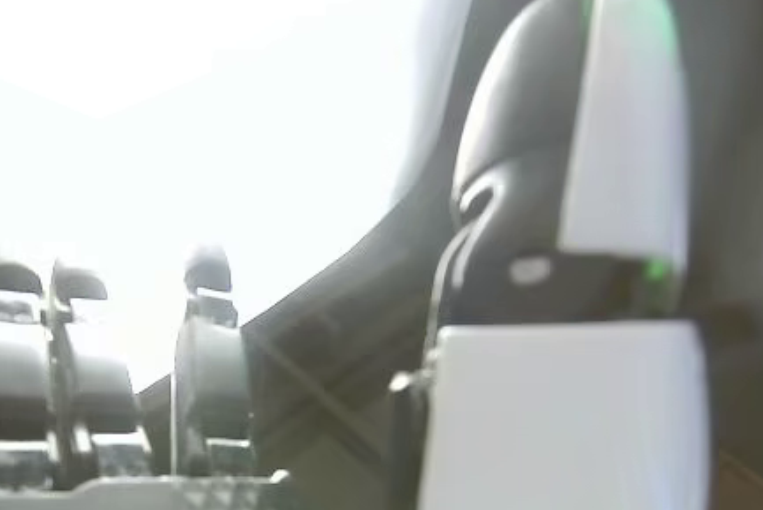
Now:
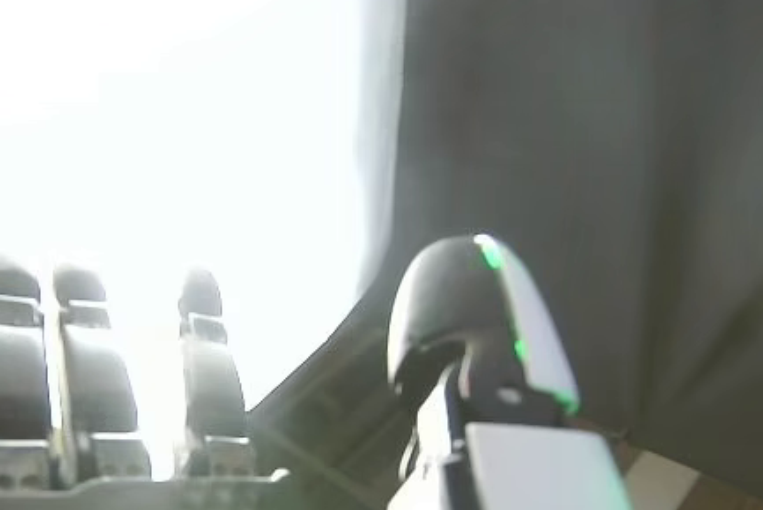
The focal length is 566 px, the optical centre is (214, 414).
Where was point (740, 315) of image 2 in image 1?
out of view
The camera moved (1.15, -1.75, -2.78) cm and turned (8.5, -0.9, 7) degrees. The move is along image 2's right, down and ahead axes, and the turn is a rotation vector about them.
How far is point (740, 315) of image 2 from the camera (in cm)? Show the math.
In image 1: out of view, so can't triangulate
Depth: about 58.3 cm
